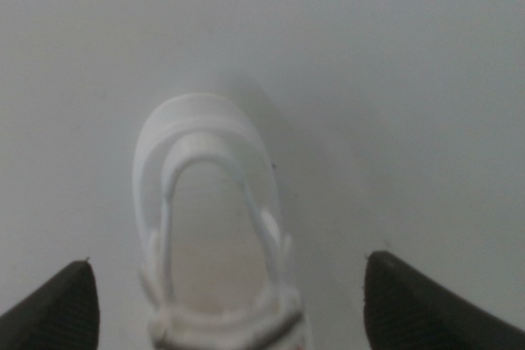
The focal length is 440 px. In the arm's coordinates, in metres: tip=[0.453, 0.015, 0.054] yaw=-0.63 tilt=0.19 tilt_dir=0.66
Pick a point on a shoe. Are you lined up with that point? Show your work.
Shoe: at (213, 224)
Going straight down, the gripper lands at: (226, 236)
Error right in the image ~ -0.004 m
Error up in the image ~ 0.004 m
Image right, in the arm's axes = (cos(yaw), sin(yaw)) = (cos(-0.63), sin(-0.63)) = (0.808, -0.589)
Image up, in the arm's axes = (-sin(yaw), cos(yaw)) = (0.589, 0.808)
Move = error right * image right + error up * image up = -0.004 * (0.808, -0.589) + 0.004 * (0.589, 0.808) = (-0.001, 0.006) m
New position = tip + move = (0.453, 0.015) + (-0.001, 0.006) = (0.452, 0.021) m
Length of the move = sqrt((-0.001)**2 + 0.006**2) = 0.006 m
Lined up (within 0.02 m)? 0.006 < 0.02, so yes
